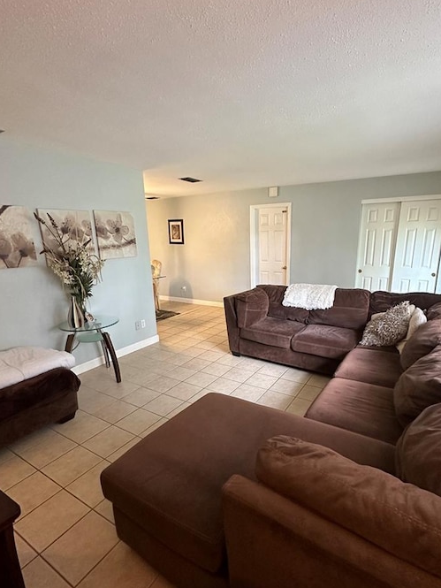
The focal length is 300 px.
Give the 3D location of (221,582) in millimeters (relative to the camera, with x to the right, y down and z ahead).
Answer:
(5, 1026, 1006)

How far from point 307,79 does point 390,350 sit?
2.19 meters

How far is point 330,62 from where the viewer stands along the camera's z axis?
153 cm

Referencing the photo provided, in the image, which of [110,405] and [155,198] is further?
[155,198]

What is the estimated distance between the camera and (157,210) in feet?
22.7

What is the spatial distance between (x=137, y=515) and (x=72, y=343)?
7.53ft

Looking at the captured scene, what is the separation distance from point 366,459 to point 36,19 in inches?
87.3

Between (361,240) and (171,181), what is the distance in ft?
10.3

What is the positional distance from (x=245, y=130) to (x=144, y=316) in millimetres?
2632

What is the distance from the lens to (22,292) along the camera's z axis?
9.52 ft

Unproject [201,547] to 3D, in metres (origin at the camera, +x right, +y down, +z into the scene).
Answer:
(-0.07, 0.89, 1.00)

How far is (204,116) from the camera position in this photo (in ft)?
7.18

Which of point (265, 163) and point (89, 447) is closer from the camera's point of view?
point (89, 447)

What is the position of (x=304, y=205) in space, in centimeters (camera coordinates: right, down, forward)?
(146, -150, 520)

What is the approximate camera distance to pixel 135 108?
6.71 ft

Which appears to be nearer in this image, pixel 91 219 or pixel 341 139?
pixel 341 139

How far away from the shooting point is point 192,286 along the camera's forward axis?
22.2 feet

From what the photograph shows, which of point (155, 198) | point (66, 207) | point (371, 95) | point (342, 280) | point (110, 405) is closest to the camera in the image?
point (371, 95)

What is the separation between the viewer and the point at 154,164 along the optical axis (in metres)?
3.60

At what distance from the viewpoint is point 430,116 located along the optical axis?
2.18m

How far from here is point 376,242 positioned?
4739 millimetres

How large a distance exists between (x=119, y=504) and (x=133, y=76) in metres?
2.07

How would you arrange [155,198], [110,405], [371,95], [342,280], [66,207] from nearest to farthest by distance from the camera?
1. [371,95]
2. [110,405]
3. [66,207]
4. [342,280]
5. [155,198]
